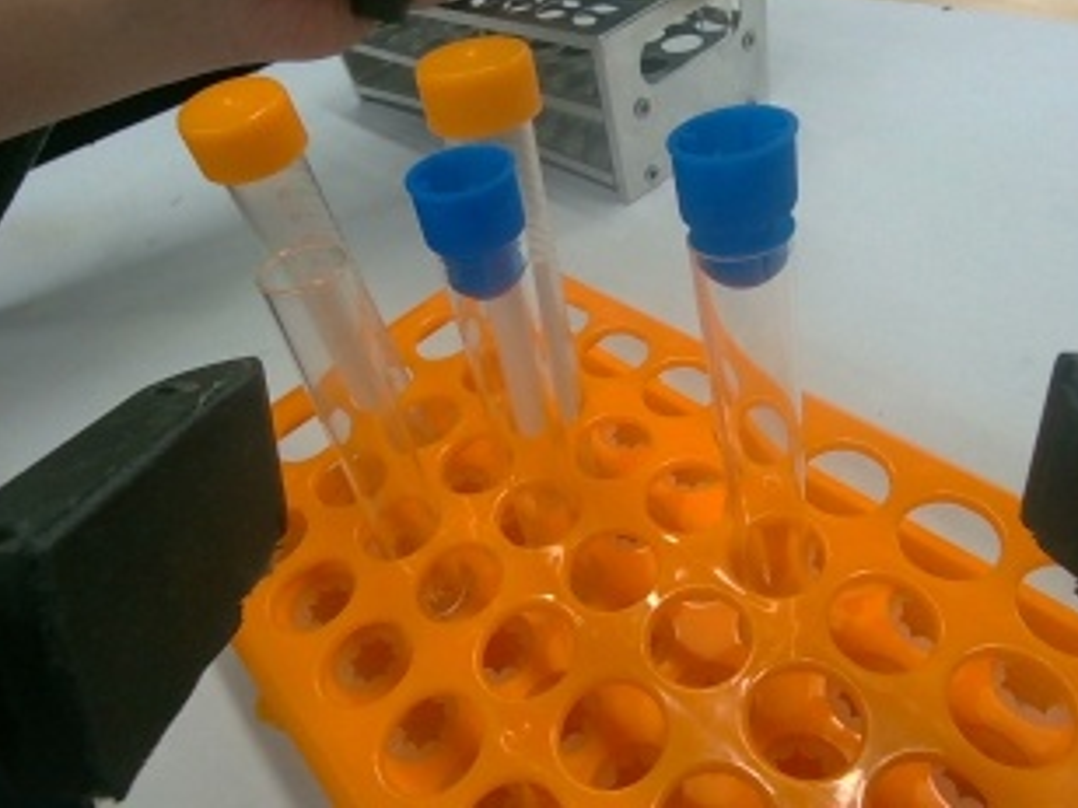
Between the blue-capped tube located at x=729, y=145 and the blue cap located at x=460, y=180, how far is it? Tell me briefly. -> Best guess: 4.1 centimetres.
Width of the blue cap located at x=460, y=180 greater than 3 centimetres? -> Nope
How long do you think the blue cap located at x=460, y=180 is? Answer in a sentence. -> I'd guess 2.2 centimetres.
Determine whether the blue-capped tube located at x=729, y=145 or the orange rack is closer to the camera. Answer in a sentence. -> It looks like the blue-capped tube is nearer.
